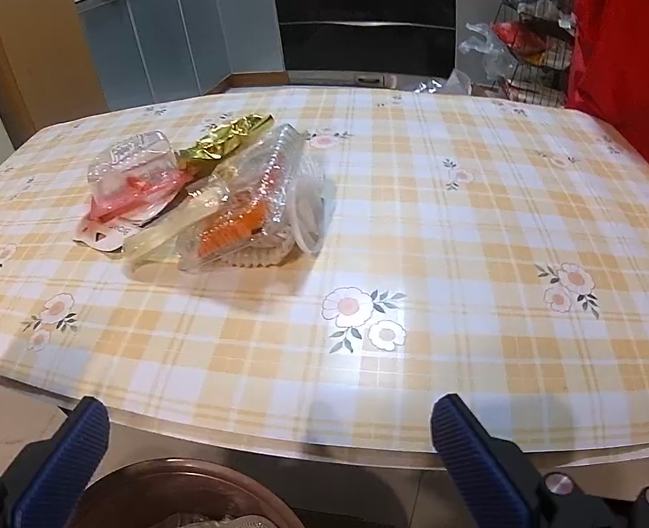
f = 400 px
[request] How far from the camera would you say pixel (x=381, y=309) is?
[1] 30 cm
[2] 102 cm
[3] 55 cm
[4] 17 cm
[reply] 1
[request] How far is pixel (x=225, y=8) from me, looking through this camera?
[1] 180 cm
[2] 355 cm
[reply] 1
[request] Report the depth value at pixel (x=421, y=56).
[1] 117 cm
[2] 286 cm
[3] 183 cm
[reply] 3
